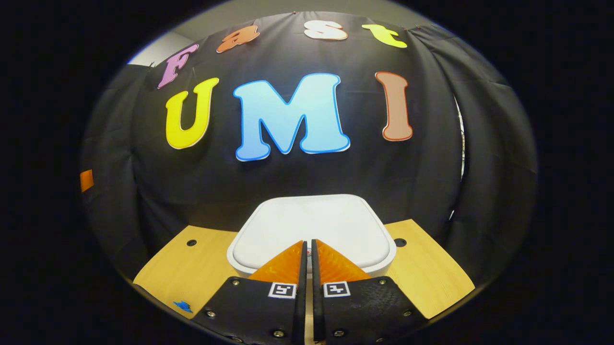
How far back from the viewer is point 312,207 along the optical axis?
0.280 meters

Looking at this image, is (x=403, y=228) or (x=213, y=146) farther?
(x=403, y=228)

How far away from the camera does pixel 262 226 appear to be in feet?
0.713

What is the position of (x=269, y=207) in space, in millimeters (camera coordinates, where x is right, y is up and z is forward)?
(-73, -67, 285)

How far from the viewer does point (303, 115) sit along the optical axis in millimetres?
401

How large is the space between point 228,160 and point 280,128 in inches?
8.44

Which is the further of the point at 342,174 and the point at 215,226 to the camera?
the point at 215,226

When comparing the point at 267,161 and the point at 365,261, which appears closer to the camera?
the point at 365,261

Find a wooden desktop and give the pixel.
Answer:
(192, 273)

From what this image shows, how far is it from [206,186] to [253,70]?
0.513 metres

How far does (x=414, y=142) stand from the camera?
0.452 m

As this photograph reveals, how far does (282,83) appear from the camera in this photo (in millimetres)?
390

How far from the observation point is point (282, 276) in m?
0.081

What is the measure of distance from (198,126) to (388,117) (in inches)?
25.69

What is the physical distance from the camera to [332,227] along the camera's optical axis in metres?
0.210

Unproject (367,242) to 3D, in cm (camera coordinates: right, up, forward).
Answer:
(7.5, -9.2, 16.6)

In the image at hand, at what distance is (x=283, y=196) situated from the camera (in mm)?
496
